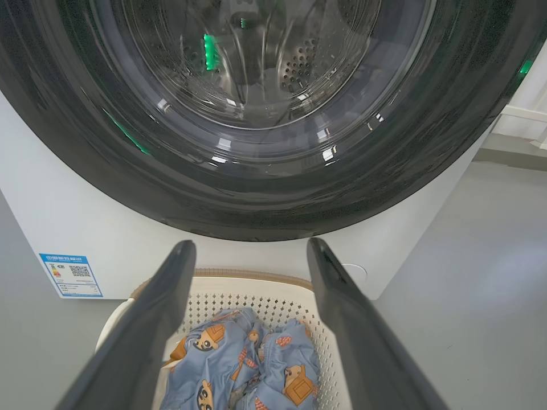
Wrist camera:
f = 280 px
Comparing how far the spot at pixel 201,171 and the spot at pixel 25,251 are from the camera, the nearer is the spot at pixel 201,171.
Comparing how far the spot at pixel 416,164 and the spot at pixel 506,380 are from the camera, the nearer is the spot at pixel 416,164.
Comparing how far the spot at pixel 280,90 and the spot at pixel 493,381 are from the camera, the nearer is the spot at pixel 280,90.
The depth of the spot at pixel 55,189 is 30.8 centimeters.
